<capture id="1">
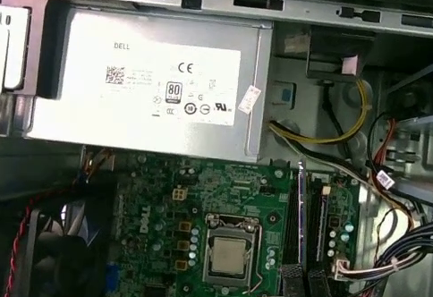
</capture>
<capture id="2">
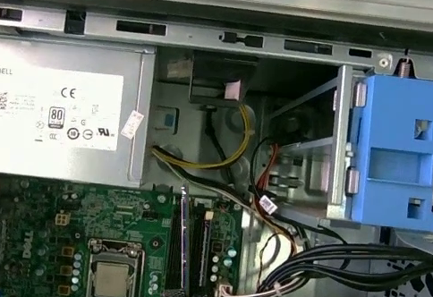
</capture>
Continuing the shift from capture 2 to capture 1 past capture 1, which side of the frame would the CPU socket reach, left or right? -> Right
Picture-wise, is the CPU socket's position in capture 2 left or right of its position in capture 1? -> Left
